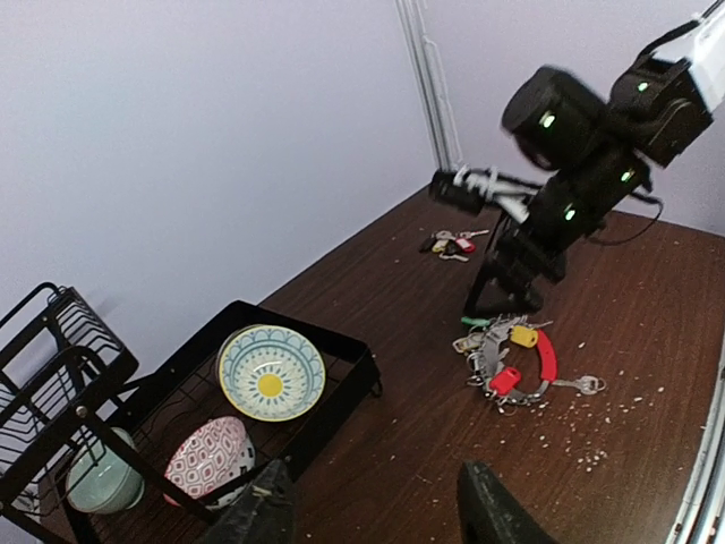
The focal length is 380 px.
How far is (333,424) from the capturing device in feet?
1.291

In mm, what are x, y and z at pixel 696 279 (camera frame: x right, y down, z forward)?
(488, -6, 434)

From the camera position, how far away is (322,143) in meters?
0.706

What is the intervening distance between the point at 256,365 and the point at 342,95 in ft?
1.804

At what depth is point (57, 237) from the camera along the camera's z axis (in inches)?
16.77

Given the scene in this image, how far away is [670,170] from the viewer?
1.706 feet

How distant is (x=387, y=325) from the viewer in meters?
0.550

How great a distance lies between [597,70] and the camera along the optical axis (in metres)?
0.547

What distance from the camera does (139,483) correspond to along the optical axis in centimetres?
35.5

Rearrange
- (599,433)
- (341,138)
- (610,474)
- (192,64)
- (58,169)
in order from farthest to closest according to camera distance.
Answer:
(341,138)
(192,64)
(58,169)
(599,433)
(610,474)

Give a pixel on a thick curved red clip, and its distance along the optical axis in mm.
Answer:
(547, 354), 423 mm

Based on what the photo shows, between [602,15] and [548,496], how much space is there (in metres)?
0.734

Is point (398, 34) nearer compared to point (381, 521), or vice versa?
point (381, 521)

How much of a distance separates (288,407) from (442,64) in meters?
0.795

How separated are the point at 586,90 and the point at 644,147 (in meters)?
0.061

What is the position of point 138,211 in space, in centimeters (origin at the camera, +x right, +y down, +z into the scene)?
(-36.4, -11.2, 50.9)

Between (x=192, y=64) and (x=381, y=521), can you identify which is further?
(x=192, y=64)

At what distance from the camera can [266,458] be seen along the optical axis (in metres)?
0.383
